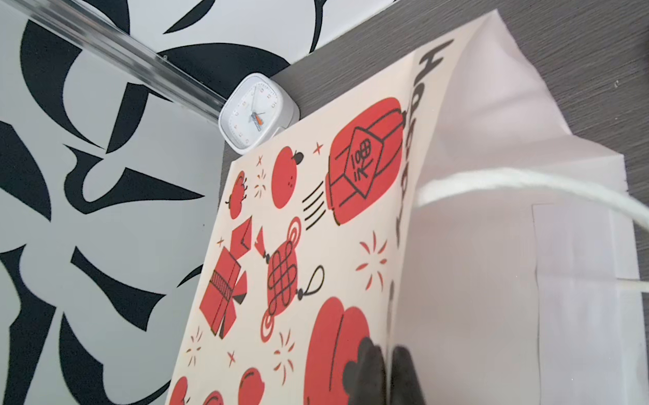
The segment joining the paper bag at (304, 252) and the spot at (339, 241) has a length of 0.028 metres.
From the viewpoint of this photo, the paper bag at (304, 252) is 0.160 metres away.
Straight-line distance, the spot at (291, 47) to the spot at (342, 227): 0.449 metres.
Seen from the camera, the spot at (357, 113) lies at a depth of 0.149 metres.
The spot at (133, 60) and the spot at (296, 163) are 0.439 metres apart.
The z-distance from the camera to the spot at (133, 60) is 0.518 metres.
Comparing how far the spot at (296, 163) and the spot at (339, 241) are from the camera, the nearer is the spot at (339, 241).
